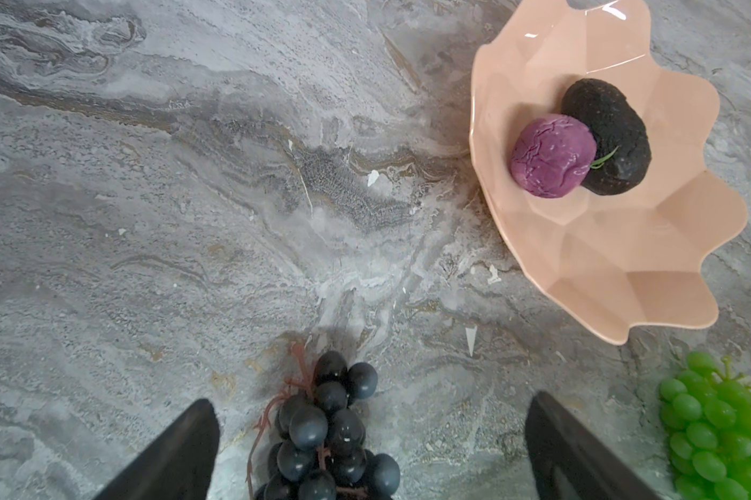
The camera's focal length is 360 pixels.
To centre the purple round fruit located at (x=554, y=150) by trimming the frame, which side should I trim, left or right?
Left.
Taking rightward in the camera view as positive, is the sideways position of the purple round fruit located at (x=554, y=150) minus that of the gripper positive or negative?
Positive.
